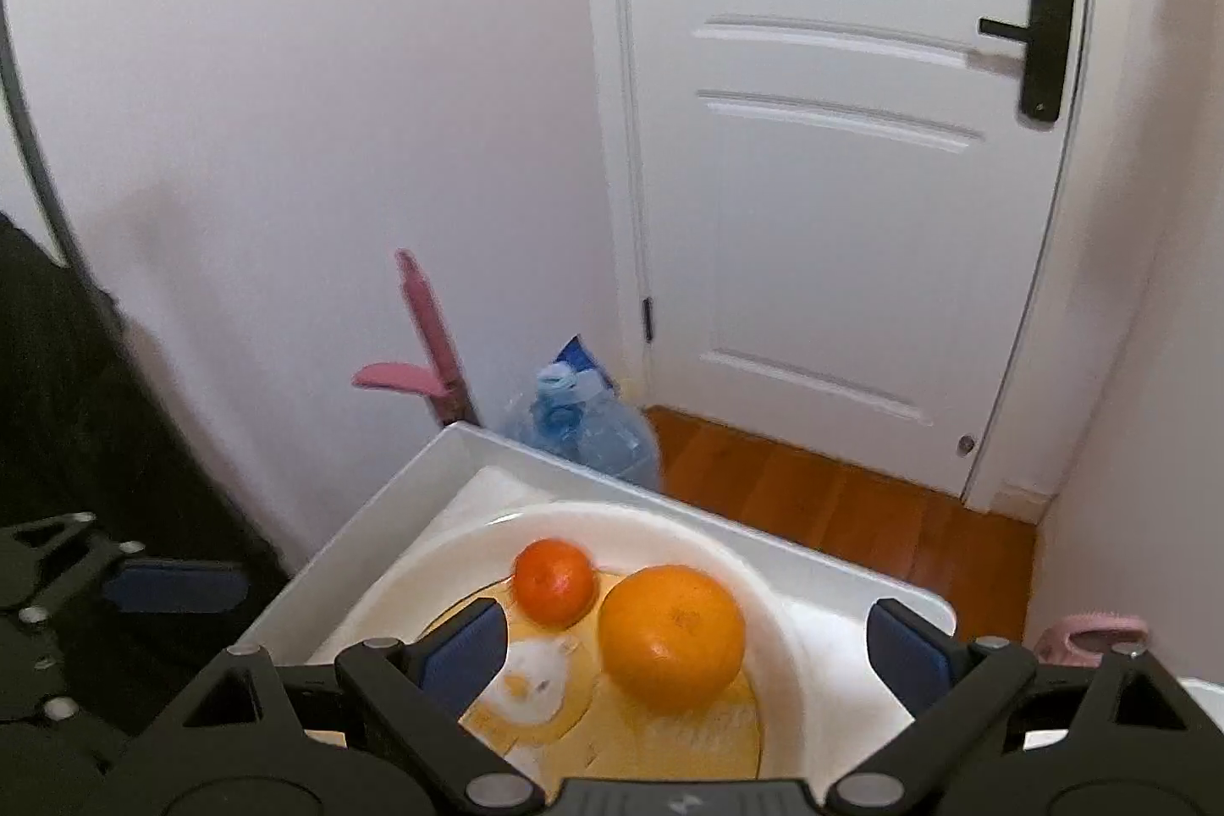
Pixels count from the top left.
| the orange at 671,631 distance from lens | 8.8 inches |
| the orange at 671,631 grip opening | 2.3 inches |
